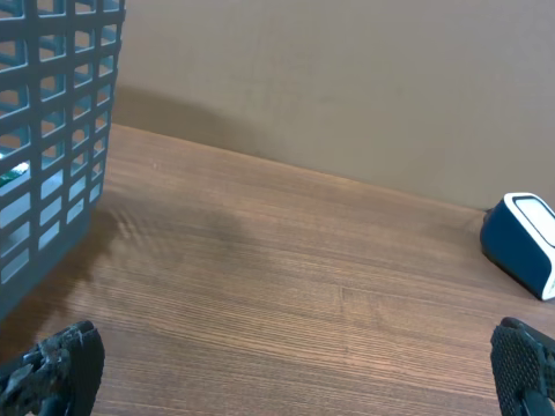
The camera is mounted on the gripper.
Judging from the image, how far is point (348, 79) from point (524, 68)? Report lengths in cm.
25.6
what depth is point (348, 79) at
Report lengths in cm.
55.5
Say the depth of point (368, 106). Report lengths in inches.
22.5
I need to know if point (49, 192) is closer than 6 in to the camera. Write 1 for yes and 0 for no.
0
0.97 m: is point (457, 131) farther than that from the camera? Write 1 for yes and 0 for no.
0
